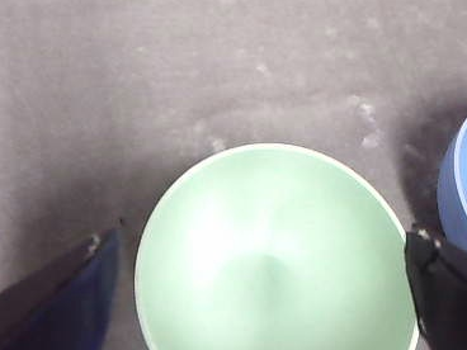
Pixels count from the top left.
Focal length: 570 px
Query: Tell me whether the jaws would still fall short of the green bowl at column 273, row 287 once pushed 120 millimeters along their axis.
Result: Yes
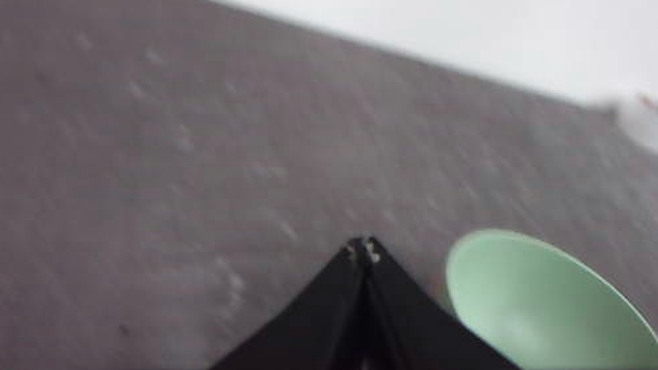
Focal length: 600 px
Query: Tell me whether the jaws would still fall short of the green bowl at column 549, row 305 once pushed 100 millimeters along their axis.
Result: Yes
